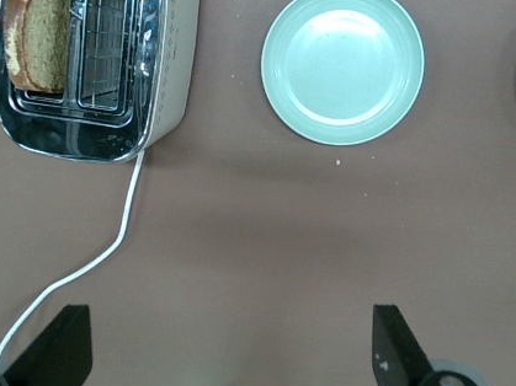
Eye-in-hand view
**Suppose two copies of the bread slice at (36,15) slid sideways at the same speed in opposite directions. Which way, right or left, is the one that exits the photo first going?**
left

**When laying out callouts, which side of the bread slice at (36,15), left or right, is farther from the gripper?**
left

